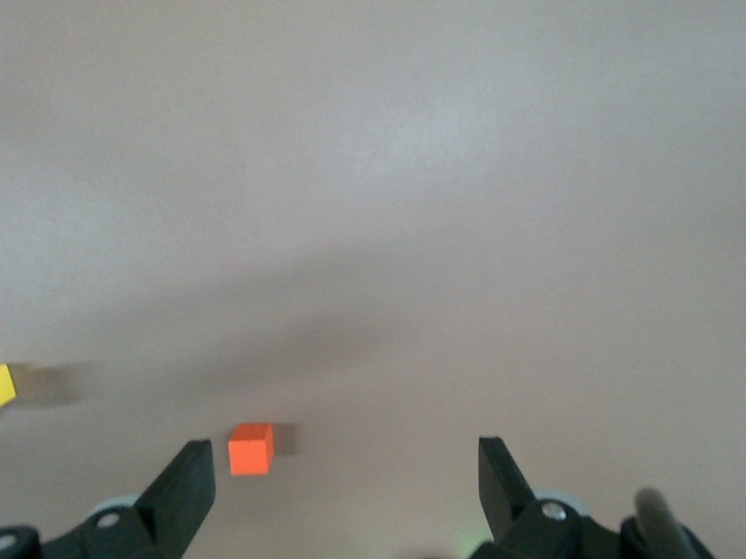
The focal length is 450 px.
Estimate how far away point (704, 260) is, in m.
0.623
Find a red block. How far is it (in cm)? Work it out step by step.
Pixel: (252, 439)
Edges: (251, 424), (251, 474)
Size in pixels = 474 - 424 = 50 px
Physical size ≈ 6.6 cm
Depth = focal length × physical size / size in pixels = 450 × 6.6 / 50 = 59.4 cm
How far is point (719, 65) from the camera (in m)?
0.575
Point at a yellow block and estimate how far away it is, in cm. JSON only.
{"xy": [6, 381], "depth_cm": 61.0}
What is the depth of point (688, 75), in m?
0.576
